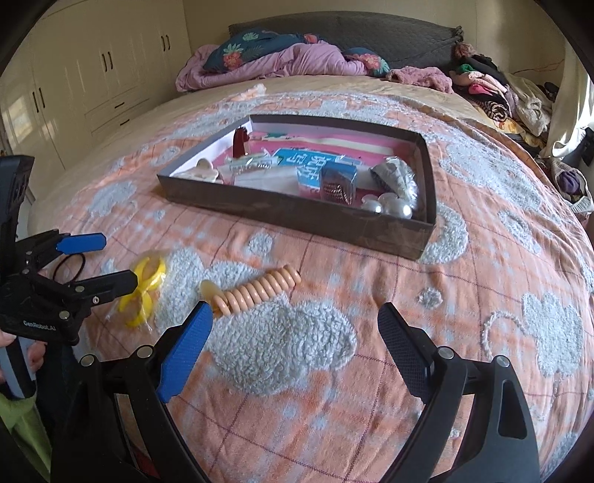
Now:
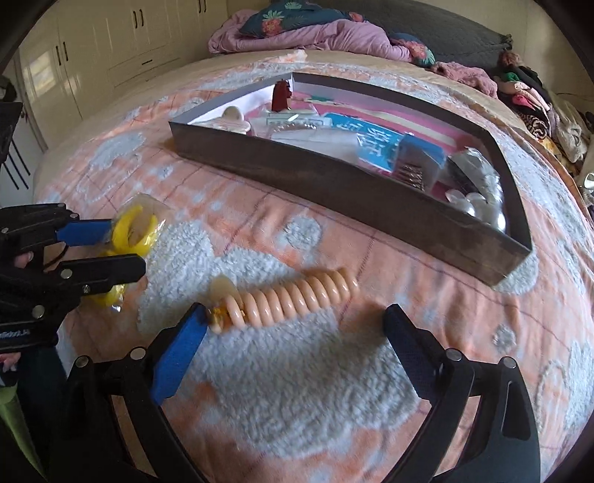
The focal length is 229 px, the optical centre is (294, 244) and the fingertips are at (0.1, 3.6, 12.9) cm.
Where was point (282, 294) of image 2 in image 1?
[249, 288]
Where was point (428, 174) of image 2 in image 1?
[347, 187]
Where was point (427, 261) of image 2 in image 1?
[354, 250]
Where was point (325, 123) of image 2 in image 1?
[274, 162]
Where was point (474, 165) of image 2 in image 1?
[390, 170]
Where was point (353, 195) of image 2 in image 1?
[291, 214]
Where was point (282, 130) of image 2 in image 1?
[242, 172]
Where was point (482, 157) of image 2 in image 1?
[400, 162]
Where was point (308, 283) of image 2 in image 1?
[265, 278]
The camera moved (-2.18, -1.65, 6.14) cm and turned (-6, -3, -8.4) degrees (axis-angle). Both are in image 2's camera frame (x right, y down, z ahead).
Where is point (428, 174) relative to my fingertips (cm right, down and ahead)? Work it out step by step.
Match in image 1: (347, 187)
Lens distortion: too large to triangulate
Estimated depth ≈ 12.0 cm
Right of the camera ≈ 8.3 cm
Down from the camera ≈ -4.4 cm
From the fingertips = (right, down, depth) - fingertips = (8.3, -4.4, 12.0) - (0.1, 3.6, 12.9) = (8.2, -8.0, -0.9) cm
Between the fingers? no
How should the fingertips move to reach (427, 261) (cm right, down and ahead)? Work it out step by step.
Match in image 1: (354, 250)
Lens distortion: too large to triangulate
Estimated depth ≈ 12.1 cm
Right of the camera ≈ 8.0 cm
Down from the camera ≈ 1.0 cm
From the fingertips = (right, down, depth) - fingertips = (8.0, 1.0, 12.1) - (0.1, 3.6, 12.9) = (7.9, -2.6, -0.8) cm
Between the fingers? no
